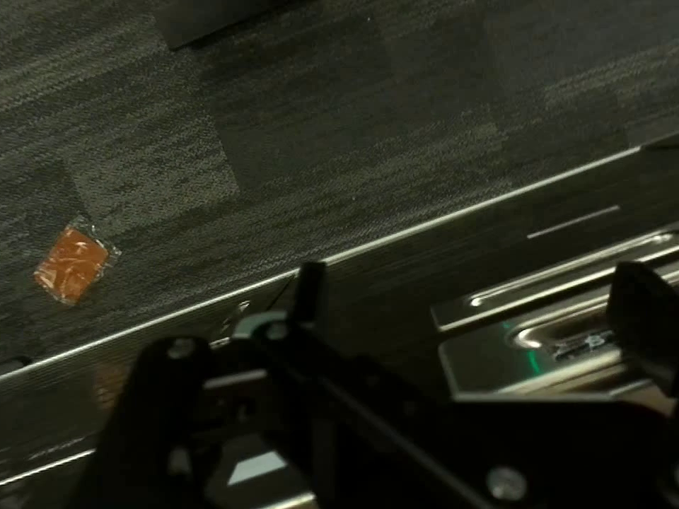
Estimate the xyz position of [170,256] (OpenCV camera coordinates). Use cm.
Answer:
(-33.2, 0.5, 105.2)

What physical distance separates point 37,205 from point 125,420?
44.22 inches

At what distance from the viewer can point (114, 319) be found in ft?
3.560

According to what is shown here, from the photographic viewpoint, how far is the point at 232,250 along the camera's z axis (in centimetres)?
103.9

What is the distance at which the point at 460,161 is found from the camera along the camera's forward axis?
38.51 inches

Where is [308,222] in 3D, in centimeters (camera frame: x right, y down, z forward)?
(-6.0, -6.3, 101.8)

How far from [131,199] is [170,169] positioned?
10.0 centimetres

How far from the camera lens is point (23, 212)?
1065 mm

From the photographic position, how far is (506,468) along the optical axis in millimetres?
67

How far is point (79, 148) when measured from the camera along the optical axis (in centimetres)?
103.5

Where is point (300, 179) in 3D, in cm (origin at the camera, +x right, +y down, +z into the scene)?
(-7.3, -14.4, 100.5)

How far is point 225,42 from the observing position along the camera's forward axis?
97.7 cm

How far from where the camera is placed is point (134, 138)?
102.2 centimetres

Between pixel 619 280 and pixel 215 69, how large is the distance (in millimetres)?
959

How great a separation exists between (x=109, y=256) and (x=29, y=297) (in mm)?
190

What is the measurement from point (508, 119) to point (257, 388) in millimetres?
956

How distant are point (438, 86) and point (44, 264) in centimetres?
84.6

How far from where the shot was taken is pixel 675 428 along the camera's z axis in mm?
73
